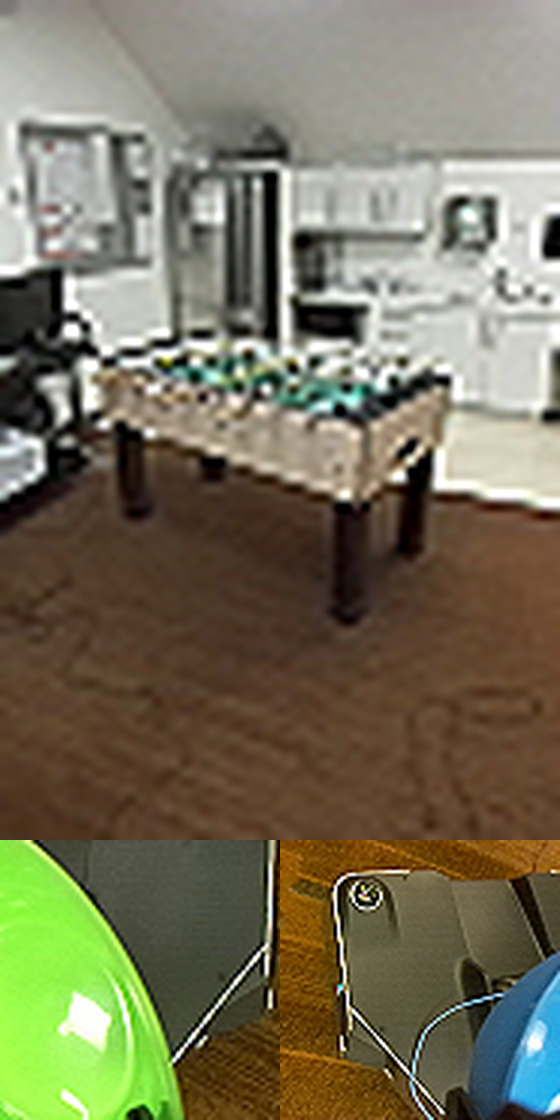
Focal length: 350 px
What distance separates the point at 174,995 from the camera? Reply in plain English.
The point at 174,995 is at a depth of 414 mm.
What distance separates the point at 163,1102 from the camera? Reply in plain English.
The point at 163,1102 is at a depth of 122 mm.
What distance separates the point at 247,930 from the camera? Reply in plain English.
The point at 247,930 is at a depth of 411 mm.
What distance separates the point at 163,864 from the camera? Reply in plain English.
The point at 163,864 is at a depth of 415 mm.
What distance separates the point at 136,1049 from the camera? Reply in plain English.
The point at 136,1049 is at a depth of 141 mm.
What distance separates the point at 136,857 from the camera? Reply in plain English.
The point at 136,857 is at a depth of 419 mm.
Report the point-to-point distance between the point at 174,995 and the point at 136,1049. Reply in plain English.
The straight-line distance between the point at 174,995 and the point at 136,1049 is 276 mm.
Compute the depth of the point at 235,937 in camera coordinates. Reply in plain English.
From the viewpoint of this photo, the point at 235,937 is 411 mm away.
